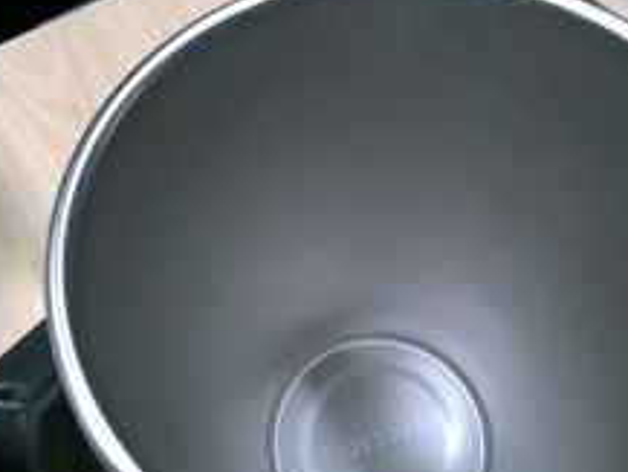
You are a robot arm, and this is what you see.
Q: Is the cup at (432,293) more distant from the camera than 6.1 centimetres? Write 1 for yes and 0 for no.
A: 1
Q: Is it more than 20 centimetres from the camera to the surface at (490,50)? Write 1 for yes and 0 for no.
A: 0
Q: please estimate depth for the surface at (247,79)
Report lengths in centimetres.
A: 8.2 centimetres
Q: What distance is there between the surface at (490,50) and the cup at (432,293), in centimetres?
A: 5.6 centimetres
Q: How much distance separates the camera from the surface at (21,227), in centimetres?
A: 36.4 centimetres
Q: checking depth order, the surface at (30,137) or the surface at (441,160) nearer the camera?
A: the surface at (441,160)
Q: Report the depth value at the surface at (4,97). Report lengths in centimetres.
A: 41.7 centimetres
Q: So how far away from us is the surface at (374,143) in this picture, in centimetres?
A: 9.6 centimetres
